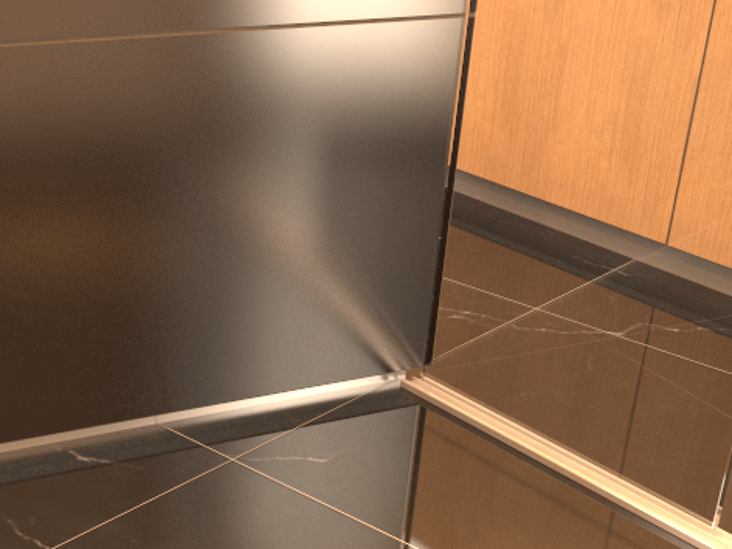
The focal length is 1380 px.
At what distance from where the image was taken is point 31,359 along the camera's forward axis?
2.93 meters

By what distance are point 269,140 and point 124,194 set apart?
0.35 metres

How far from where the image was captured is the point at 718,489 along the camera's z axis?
293cm

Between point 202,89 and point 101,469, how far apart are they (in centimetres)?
86

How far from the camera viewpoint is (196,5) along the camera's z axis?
9.37 feet

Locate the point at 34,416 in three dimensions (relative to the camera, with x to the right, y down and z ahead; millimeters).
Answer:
(-732, 312, 2982)

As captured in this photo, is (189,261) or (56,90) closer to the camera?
(56,90)

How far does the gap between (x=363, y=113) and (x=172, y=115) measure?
0.47m

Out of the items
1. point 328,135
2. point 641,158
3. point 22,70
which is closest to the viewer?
point 22,70

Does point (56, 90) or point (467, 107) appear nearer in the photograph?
point (56, 90)

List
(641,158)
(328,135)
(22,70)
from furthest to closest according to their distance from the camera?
(328,135) > (641,158) > (22,70)

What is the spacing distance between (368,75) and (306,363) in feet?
2.30

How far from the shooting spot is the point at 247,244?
10.3 feet

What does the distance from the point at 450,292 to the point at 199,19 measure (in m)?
0.96

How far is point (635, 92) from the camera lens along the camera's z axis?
2.91 metres

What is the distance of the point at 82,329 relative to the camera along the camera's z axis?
2.97 m

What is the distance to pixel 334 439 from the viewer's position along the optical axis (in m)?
3.24

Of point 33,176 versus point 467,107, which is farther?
point 467,107

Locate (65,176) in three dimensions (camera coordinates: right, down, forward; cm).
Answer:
(-62, -21, 283)

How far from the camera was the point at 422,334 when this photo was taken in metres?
3.50

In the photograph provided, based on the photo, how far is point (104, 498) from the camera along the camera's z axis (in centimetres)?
289

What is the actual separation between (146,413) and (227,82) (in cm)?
78

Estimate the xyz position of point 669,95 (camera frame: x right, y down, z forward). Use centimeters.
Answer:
(59, -35, 286)
